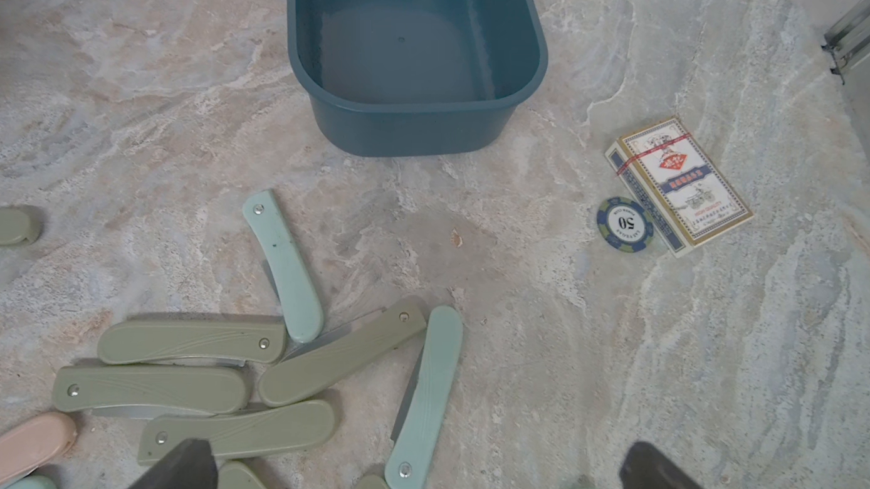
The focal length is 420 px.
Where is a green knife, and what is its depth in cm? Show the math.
Position in the image: (295, 426)
Edge pixels: (140, 444), (336, 422)
Apparent size = sqrt((336 - 140)^2 + (444 - 422)^2) = 197 px
Real size ≈ 10.2 cm
Distance = focal length * real size / apparent size = 420 * 10.2 / 197 = 21.7 cm
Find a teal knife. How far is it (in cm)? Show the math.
Position in the image: (262, 212)
Edge pixels: (257, 193), (312, 340)
Apparent size = sqrt((312 - 257)^2 + (340 - 193)^2) = 157 px
Real size ≈ 9.7 cm
Distance = focal length * real size / apparent size = 420 * 9.7 / 157 = 25.9 cm
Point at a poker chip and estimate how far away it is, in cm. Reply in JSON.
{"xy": [625, 228], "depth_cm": 30.0}
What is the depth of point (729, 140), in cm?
34.7
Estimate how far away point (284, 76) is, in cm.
33.3
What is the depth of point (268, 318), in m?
0.258
